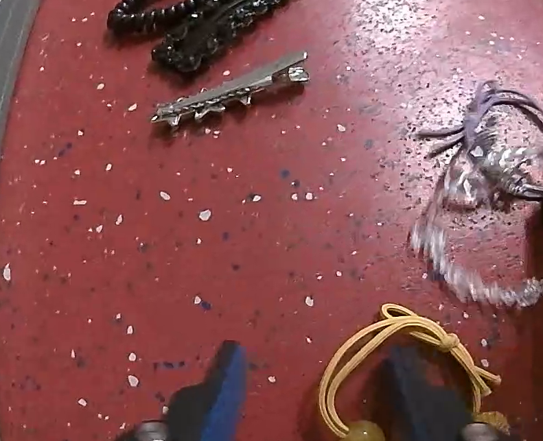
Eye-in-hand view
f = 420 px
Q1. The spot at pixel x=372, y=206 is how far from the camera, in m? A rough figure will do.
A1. Along the camera's viewing axis, the spot at pixel x=372, y=206 is 0.14 m out.

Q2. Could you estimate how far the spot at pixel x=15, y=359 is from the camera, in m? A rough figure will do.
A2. The camera is separated from the spot at pixel x=15, y=359 by 0.13 m.

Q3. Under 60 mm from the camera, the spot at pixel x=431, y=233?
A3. No.

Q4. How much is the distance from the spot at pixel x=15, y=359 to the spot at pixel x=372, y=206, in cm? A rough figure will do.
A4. The spot at pixel x=15, y=359 and the spot at pixel x=372, y=206 sit about 14 cm from each other.

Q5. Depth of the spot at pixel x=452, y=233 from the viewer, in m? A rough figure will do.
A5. The distance between the lens and the spot at pixel x=452, y=233 is 0.14 m.

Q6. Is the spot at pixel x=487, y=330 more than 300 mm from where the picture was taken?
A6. No.

